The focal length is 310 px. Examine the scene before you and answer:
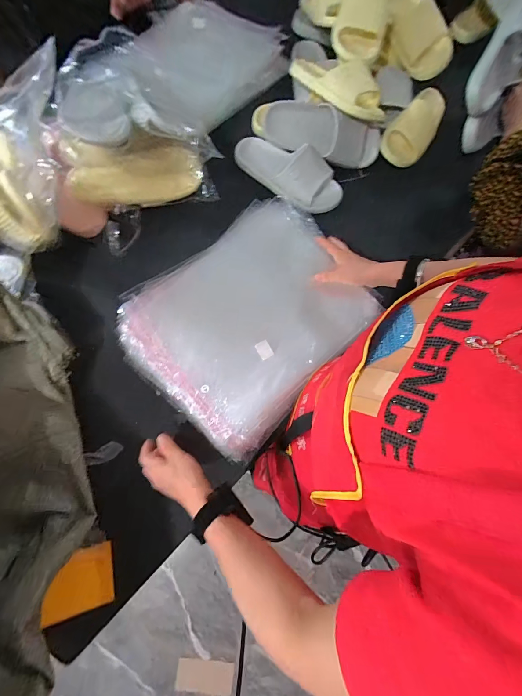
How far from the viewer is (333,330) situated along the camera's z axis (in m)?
0.576

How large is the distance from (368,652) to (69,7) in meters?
1.611

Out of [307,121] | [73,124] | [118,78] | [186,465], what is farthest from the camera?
[307,121]

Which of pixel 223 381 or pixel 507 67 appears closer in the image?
pixel 223 381

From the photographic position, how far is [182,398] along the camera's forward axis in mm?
535

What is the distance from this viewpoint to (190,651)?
117.3cm

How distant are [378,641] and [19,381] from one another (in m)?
0.570

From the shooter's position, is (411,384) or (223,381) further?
(223,381)

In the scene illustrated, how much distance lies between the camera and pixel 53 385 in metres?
0.521

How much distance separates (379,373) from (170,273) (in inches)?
17.71

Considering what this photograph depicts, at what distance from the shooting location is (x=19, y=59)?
1029 millimetres

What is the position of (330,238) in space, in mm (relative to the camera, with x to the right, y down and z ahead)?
(135, -214, 601)

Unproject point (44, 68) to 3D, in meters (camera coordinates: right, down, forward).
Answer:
(-0.317, -0.408, 0.450)

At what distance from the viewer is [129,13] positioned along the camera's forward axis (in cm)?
87.8

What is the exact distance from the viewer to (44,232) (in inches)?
19.11

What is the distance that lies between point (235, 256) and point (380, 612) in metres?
0.536

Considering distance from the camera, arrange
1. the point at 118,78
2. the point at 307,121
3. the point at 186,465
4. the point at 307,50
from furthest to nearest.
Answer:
the point at 307,50 > the point at 307,121 > the point at 118,78 > the point at 186,465

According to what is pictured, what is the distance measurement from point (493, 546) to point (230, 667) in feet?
4.859

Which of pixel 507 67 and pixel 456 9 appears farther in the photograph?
pixel 456 9

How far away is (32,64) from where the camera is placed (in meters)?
0.447

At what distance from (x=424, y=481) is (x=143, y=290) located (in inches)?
20.27

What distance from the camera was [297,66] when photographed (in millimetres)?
693

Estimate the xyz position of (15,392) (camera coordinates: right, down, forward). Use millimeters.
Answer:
(-395, 71, 494)
